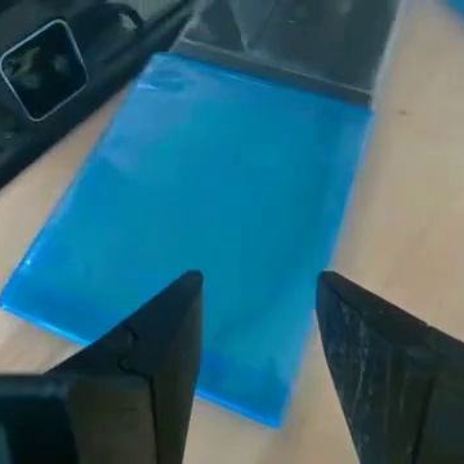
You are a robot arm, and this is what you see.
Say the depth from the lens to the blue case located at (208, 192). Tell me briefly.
Close to 20.7 centimetres.
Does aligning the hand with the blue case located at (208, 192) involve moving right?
no
